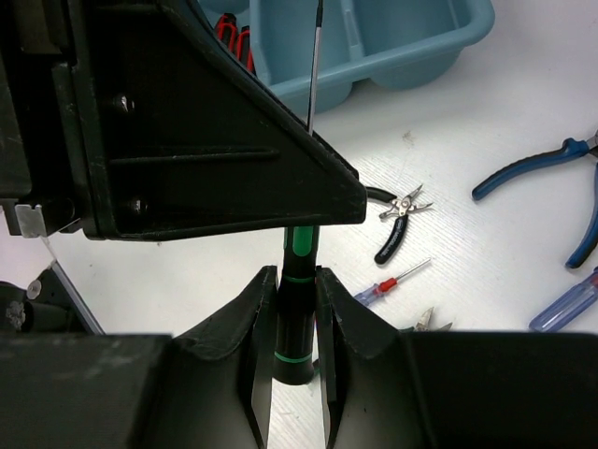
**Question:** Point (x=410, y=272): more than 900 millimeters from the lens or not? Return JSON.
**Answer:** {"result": false}

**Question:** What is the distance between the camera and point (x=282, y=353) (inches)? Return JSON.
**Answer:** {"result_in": 5.7}

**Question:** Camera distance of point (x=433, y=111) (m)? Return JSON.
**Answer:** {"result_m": 0.429}

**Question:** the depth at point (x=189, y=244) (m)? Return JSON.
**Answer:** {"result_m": 0.490}

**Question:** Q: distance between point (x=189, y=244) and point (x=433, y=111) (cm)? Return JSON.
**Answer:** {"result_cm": 34.7}

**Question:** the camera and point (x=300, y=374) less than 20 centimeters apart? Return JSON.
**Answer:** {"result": true}

